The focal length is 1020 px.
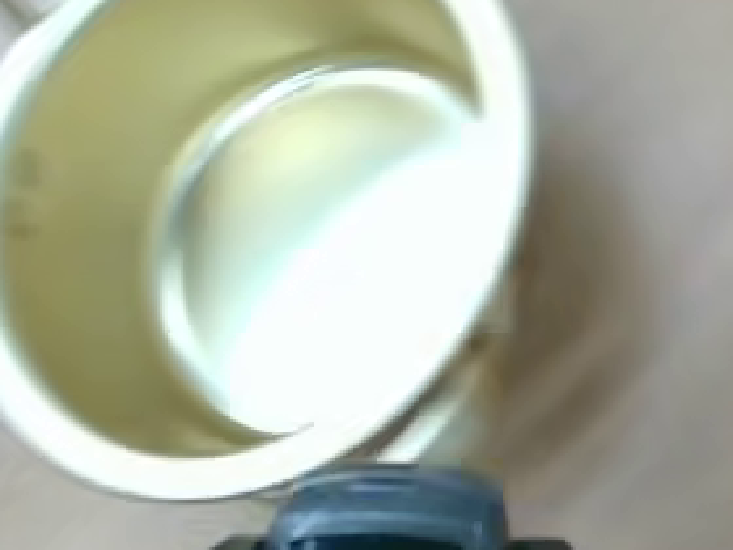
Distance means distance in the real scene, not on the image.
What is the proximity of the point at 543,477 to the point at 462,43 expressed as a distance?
12.4 centimetres

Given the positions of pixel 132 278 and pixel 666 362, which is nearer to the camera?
pixel 666 362

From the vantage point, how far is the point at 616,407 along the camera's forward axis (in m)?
0.28

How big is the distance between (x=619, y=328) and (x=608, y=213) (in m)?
0.04

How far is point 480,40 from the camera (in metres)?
0.25

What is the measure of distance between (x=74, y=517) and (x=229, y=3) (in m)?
0.17

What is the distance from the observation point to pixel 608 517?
0.27 m

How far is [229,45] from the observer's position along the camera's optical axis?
32.2 cm

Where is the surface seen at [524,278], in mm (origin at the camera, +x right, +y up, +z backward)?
(48, -1, -301)

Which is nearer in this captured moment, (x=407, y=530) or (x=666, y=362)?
(x=407, y=530)

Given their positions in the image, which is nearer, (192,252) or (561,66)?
(561,66)

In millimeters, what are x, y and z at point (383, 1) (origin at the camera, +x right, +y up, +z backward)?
(6, 81, -304)

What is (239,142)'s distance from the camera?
1.126ft

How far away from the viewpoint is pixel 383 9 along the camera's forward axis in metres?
0.31

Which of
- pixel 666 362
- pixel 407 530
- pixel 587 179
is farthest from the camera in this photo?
pixel 587 179

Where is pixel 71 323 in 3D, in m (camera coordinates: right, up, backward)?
(-0.082, -0.014, -0.300)

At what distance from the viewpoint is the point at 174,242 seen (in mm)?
337

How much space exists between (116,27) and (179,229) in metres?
0.07

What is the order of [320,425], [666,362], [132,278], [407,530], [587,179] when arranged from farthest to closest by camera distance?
[132,278], [587,179], [666,362], [320,425], [407,530]

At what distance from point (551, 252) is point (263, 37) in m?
0.11

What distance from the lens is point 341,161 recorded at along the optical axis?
0.33m

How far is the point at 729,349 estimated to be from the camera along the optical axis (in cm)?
27.0

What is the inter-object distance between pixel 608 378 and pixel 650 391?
13 mm
